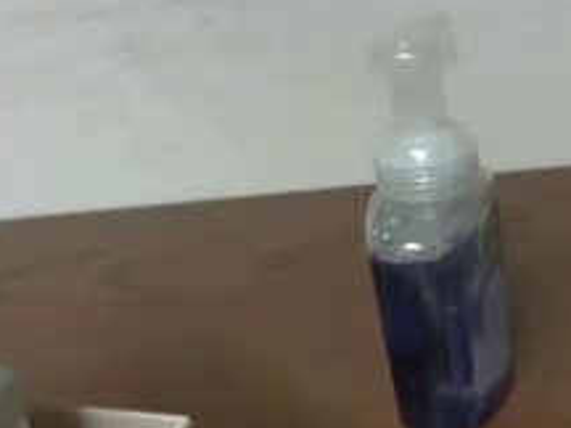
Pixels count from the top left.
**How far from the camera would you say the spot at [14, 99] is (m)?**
Roughly 0.629 m from the viewpoint.

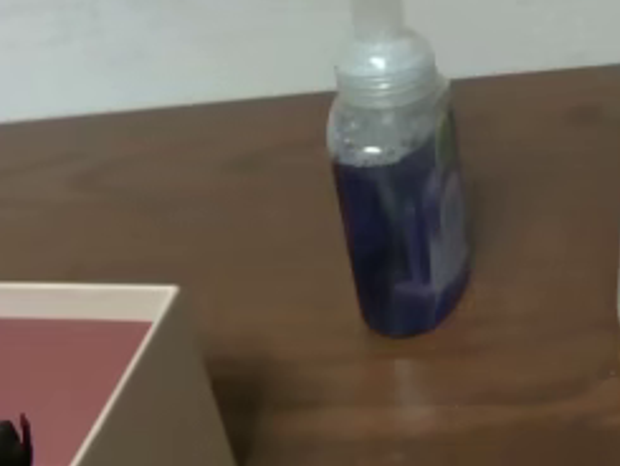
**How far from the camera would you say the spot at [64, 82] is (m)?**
Roughly 0.624 m from the viewpoint.

